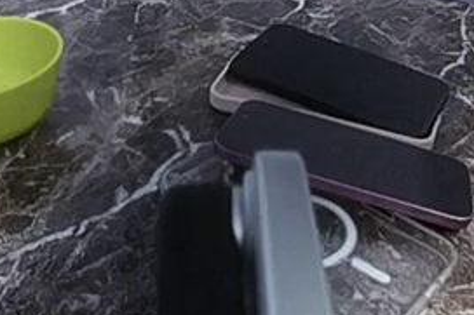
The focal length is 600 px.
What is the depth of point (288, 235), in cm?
7.3
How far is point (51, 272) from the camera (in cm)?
27.0
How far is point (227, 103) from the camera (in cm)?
39.1
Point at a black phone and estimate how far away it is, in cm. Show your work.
Pixel: (291, 63)
Endpoints: (244, 48), (439, 116)
Size in pixels = √((439 - 244)² + (116 - 48)²) = 207 px
Physical size ≈ 14.8 cm
Depth = focal length × physical size / size in pixels = 600 × 14.8 / 207 = 42.9 cm
